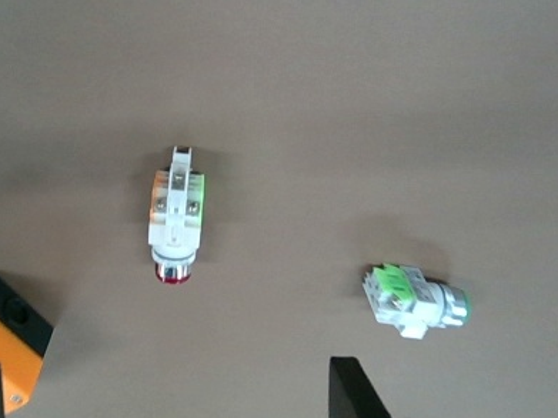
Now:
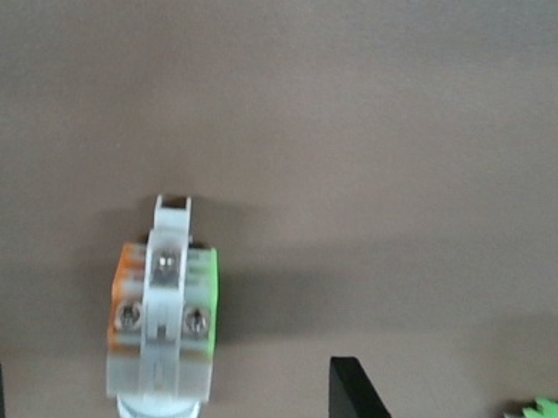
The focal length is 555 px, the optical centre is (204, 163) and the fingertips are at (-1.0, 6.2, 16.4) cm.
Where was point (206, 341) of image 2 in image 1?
[197, 217]
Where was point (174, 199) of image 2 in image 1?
[183, 148]
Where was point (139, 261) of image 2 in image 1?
[165, 179]
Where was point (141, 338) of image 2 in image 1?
[166, 214]
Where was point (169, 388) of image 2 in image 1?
[179, 241]
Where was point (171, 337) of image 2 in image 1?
[181, 214]
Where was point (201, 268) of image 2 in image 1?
[196, 183]
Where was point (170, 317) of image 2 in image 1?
[180, 204]
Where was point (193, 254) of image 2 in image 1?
[192, 176]
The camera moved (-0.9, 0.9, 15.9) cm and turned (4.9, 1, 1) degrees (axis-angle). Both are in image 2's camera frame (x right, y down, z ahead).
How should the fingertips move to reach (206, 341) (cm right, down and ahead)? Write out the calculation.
Match in image 1: (197, 217)
Lens distortion: small
Corrected for the turn = (197, 217) rotated by (-4.9, -1, -1) degrees = (189, 266)
Disparity in y = 266 − 341 = -75 px
Pixels from centre = 266 − 163 = 103 px
Depth = (focal length × move down − pixels from centre × move ahead) / disparity = (555 × 0.9 − 103 × 15.9) / (-75) = (499.5 − 1637.7) / (-75) = -1138.2 / (-75) = 15.2 cm
Right of the camera = (x − centre x) × depth / focal length = (206 − 204) × 15.2 / 555 = 0.1 cm
Down from the camera = (y − centre y) × depth / focal length = (341 − 163) × 15.2 / 555 = 4.9 cm
From the fingertips = (right, down, depth) − fingertips = (0.1, 4.9, 15.2) − (-1.0, 6.2, 16.4) = (1.1, -1.3, -1.2) cm
Is that point where the fingertips would close? maybe
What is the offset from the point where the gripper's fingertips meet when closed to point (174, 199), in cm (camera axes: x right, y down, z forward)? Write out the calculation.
Match in image 1: (183, 148)
Lens distortion: small
Corrected for the turn = (183, 148) rotated by (-4.9, -1, -1) degrees = (173, 196)
Disparity in y = 196 − 199 = -3 px, too small to triangulate
Depth ≈ 17.4 cm
Right of the camera = (x − centre x) × depth / focal length = (174 − 204) × 17.4 / 555 = -0.9 cm
Down from the camera = (y − centre y) × depth / focal length = (199 − 163) × 17.4 / 555 = 1.1 cm
From the fingertips = (right, down, depth) − fingertips = (-0.9, 1.1, 17.4) − (-1.0, 6.2, 16.4) = (0.1, -5.1, 1.0) cm
Is that point where the fingertips would close? no
